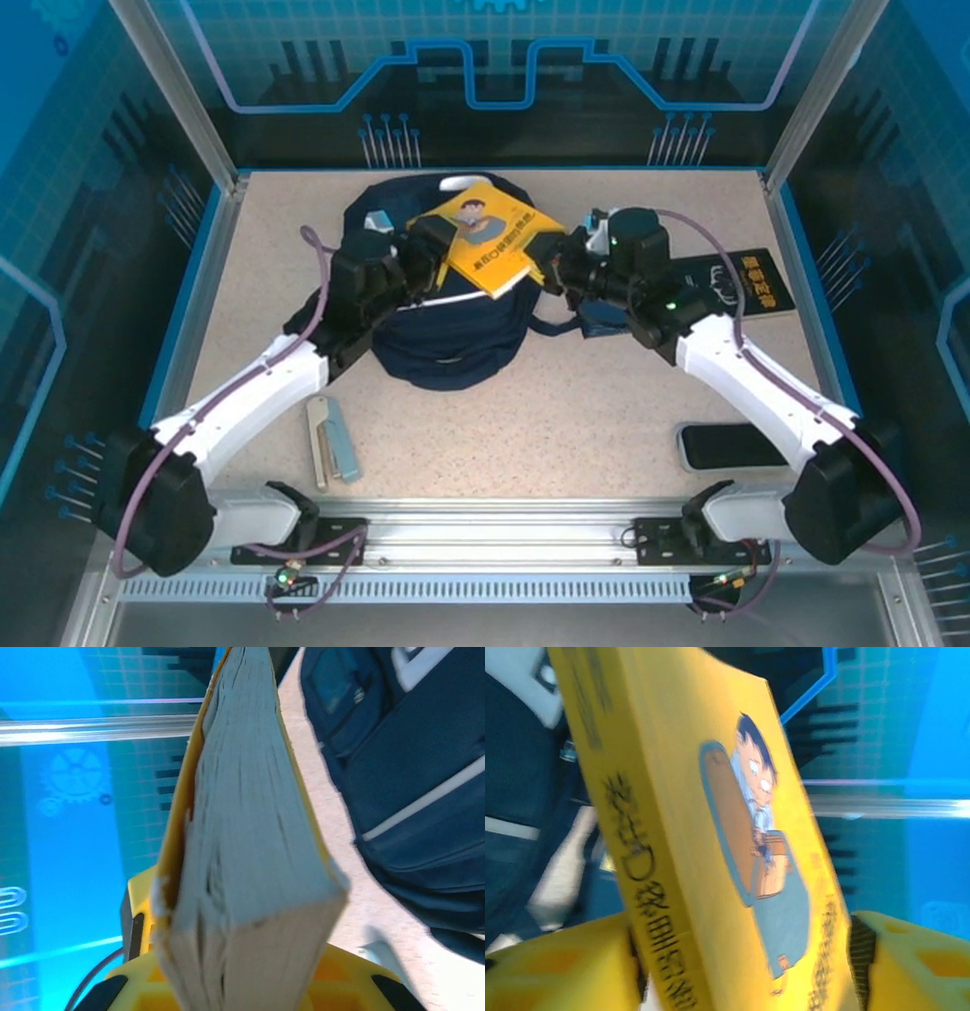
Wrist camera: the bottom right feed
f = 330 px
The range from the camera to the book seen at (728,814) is 104 millimeters.
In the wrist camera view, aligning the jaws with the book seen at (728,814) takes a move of 7 millimeters left and 23 millimeters up.
